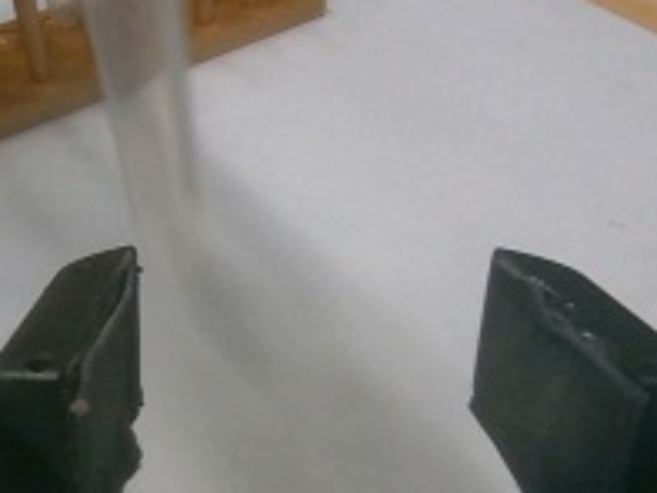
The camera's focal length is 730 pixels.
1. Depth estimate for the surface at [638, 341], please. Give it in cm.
8.0 cm
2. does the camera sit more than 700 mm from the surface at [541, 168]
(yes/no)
No
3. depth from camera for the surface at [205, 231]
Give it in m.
0.292 m
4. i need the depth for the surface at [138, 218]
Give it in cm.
29.2 cm
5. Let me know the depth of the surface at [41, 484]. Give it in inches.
2.7 in
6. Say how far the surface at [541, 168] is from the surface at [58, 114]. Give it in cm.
22.3 cm
